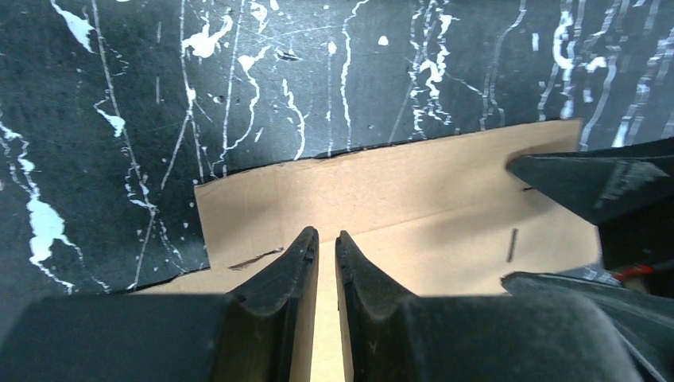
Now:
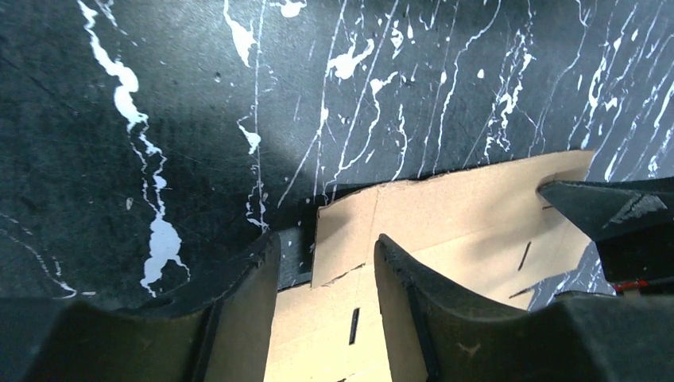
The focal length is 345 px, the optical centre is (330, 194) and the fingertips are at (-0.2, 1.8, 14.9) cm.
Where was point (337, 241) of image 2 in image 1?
[236, 223]
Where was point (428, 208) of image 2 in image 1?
[349, 189]
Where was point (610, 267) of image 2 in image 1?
[610, 254]
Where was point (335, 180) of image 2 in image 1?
[222, 160]
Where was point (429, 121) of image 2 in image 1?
[327, 95]
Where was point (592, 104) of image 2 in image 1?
[564, 66]
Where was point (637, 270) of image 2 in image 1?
[638, 255]
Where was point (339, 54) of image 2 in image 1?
[193, 33]
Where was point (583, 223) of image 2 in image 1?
[570, 202]
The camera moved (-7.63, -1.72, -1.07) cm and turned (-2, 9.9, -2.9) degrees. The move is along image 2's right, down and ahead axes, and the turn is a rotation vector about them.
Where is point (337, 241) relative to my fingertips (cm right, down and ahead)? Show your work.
Same point in image 1: (236, 223)
Lens distortion: small
With the camera's turn undone = (236, 223) rotated by (2, -9.9, 2.9) degrees = (167, 206)
Shift in x = 167 − 337 = -170 px
Pixels from centre = 167 − 330 = -163 px
Depth = (focal length × move right − pixels from centre × move ahead) ÷ shift = (345 × (-7.63) − (-163) × (-1.07)) ÷ (-170) = (-2632.35 − 174.41) ÷ (-170) = -2806.76 ÷ (-170) = 16.5 cm
Right of the camera = (x − centre x) × depth ÷ focal length = (337 − 330) × 16.5 ÷ 345 = 0.3 cm
Down from the camera = (y − centre y) × depth ÷ focal length = (241 − 194) × 16.5 ÷ 345 = 2.2 cm
Offset = (right, down, depth) − fingertips = (0.3, 2.2, 16.5) − (-0.2, 1.8, 14.9) = (0.5, 0.4, 1.6) cm
Is that point where the fingertips would close? maybe
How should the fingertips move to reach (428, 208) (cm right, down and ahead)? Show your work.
Same point in image 1: (349, 189)
Lens distortion: small
With the camera's turn undone = (349, 189) rotated by (2, -9.9, 2.9) degrees = (290, 176)
Shift in x = 290 − 428 = -138 px
Pixels from centre = 290 − 330 = -40 px
Depth = (focal length × move right − pixels from centre × move ahead) ÷ shift = (345 × (-7.63) − (-40) × (-1.07)) ÷ (-138) = (-2632.35 − 42.8) ÷ (-138) = -2675.15 ÷ (-138) = 19.4 cm
Right of the camera = (x − centre x) × depth ÷ focal length = (428 − 330) × 19.4 ÷ 345 = 5.5 cm
Down from the camera = (y − centre y) × depth ÷ focal length = (208 − 194) × 19.4 ÷ 345 = 0.8 cm
Offset = (right, down, depth) − fingertips = (5.5, 0.8, 19.4) − (-0.2, 1.8, 14.9) = (5.7, -1.0, 4.5) cm
Is that point where the fingertips would close? no
